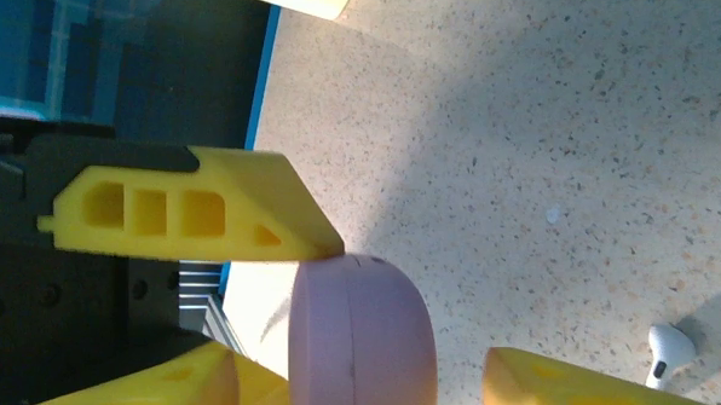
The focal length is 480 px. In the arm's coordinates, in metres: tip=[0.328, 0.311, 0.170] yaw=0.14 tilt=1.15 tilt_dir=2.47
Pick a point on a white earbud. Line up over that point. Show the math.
White earbud: at (672, 346)
Spot straight below the gripper: (359, 372)
Error right in the picture ≈ -0.009 m (measured in the arm's xy plane; from this camera angle, the point appears right of the landing spot)
Error up in the picture ≈ 0.000 m
Picture right, in the arm's axes = (cos(yaw), sin(yaw)) = (cos(0.14), sin(0.14)) = (0.990, 0.140)
Picture up, in the arm's axes = (-sin(yaw), cos(yaw)) = (-0.140, 0.990)
Move = error right × picture right + error up × picture up = -0.009 × (0.990, 0.140) + 0.000 × (-0.140, 0.990) = (-0.009, -0.001) m
New position = tip + move = (0.328, 0.311) + (-0.009, -0.001) = (0.319, 0.310) m
Length of the move = √((-0.009)² + (-0.001)²) = 0.009 m
Already lined up (within 0.02 m)? 0.009 < 0.02, so yes
